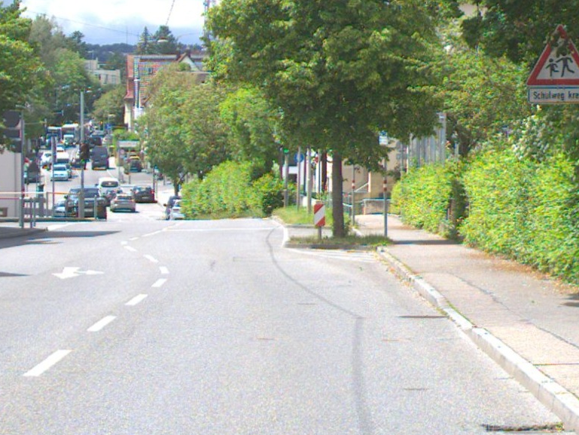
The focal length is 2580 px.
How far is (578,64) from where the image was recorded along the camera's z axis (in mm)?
30810

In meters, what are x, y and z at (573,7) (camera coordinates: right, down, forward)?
(3.52, -2.58, 31.91)

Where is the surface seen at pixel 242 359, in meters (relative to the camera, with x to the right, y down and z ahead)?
(-0.40, 1.21, 22.08)

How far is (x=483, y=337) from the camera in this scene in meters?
25.6

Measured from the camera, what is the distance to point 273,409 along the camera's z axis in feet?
56.9

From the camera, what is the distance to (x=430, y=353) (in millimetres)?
23329

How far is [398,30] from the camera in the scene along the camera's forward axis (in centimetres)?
5800

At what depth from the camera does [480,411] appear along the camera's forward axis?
57.3 ft

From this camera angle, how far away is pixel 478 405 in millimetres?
17857

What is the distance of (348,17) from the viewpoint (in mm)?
58478

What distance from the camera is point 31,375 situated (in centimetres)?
1989

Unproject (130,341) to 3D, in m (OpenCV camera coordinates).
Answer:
(-1.49, 1.15, 24.23)
